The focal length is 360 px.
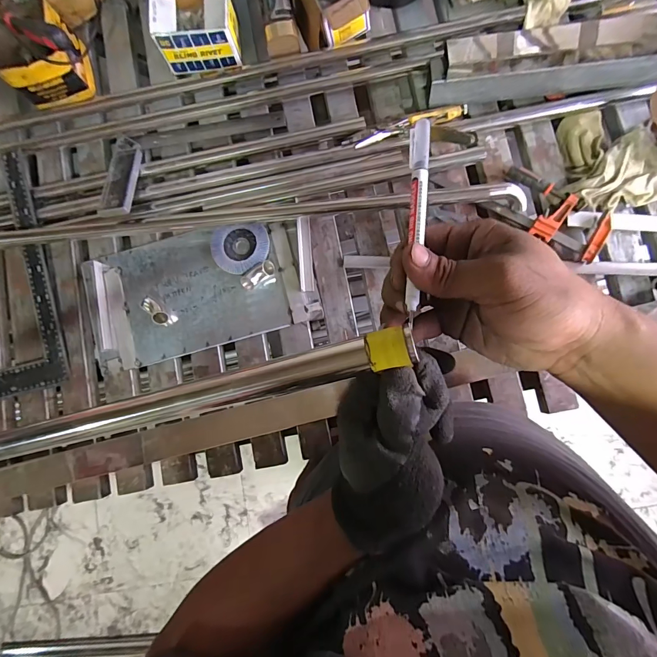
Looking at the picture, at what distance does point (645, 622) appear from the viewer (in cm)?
20.9

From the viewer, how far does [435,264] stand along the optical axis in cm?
23.0

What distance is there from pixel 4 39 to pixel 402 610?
92.8 centimetres

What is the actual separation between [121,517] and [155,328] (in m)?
1.229

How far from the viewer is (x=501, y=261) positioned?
0.208 metres

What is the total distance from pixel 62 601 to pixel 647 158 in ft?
7.231

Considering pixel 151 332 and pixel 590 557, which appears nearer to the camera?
pixel 590 557

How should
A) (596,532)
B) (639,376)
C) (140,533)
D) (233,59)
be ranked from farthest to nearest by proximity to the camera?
(140,533) > (233,59) > (596,532) > (639,376)

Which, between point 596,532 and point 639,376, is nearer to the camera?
point 639,376

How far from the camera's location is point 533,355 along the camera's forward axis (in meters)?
0.244

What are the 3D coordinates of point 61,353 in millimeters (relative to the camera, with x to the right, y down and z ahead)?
(-441, 41, 594)

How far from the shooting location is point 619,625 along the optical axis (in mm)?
183

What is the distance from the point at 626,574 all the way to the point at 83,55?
969 mm

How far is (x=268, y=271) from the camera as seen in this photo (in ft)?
1.914

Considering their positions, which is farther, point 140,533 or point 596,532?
point 140,533

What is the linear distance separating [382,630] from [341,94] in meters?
0.718

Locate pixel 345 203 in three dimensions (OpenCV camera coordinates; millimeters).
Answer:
(29, -211, 604)

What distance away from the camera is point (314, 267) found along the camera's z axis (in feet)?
1.931

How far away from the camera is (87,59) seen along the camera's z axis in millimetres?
636

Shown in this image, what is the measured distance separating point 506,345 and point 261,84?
62.6 centimetres

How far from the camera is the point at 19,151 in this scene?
1.972ft

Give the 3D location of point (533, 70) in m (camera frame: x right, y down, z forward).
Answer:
(0.306, -0.383, 0.534)

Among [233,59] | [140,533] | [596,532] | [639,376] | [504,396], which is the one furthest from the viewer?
[140,533]
